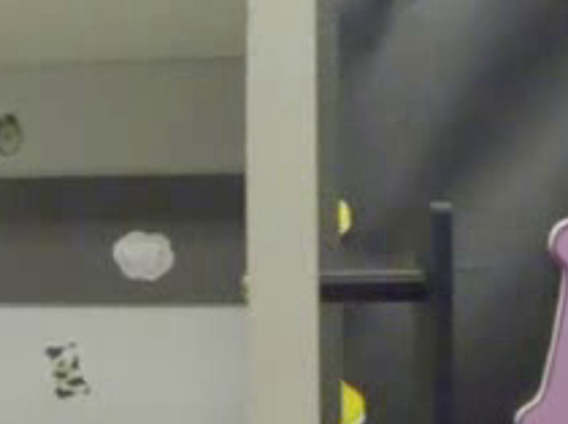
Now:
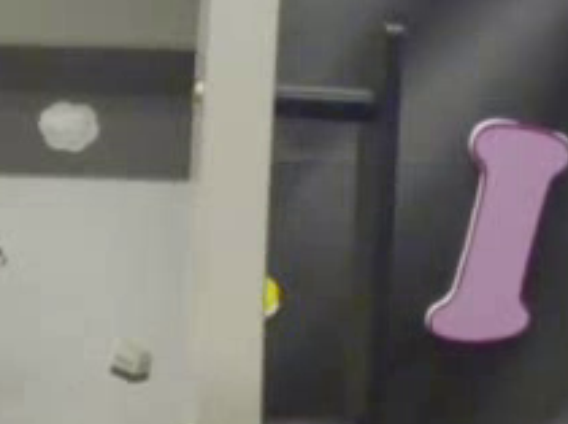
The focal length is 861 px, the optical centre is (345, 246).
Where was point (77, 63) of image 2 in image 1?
[148, 191]
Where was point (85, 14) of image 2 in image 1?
[152, 141]
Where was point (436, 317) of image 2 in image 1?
[525, 419]
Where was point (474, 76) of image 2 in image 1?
[549, 174]
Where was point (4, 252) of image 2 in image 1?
[86, 381]
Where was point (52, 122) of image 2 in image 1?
[127, 251]
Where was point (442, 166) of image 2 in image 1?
[521, 267]
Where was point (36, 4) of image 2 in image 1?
[103, 130]
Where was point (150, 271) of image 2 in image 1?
[231, 394]
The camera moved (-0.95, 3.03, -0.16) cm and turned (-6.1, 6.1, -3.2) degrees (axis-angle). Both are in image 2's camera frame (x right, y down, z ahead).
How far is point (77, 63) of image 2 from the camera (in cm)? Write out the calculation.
Match in image 1: (148, 191)
Lens distortion: too large to triangulate
Depth ~ 63.8 cm
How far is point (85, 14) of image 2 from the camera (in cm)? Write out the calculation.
Match in image 1: (152, 141)
Lens distortion: too large to triangulate
Depth ~ 63.4 cm
